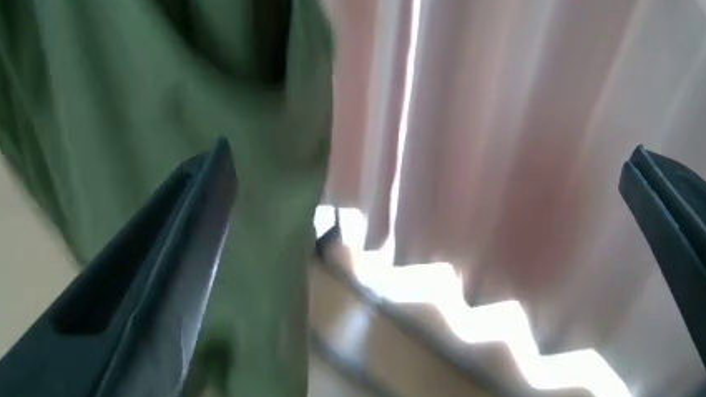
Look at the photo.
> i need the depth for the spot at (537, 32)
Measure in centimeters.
67.8 centimeters
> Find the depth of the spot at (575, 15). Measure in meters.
0.635 meters
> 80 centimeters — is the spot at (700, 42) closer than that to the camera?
yes
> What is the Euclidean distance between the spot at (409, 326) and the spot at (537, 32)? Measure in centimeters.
65.2 centimeters
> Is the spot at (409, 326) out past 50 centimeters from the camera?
yes
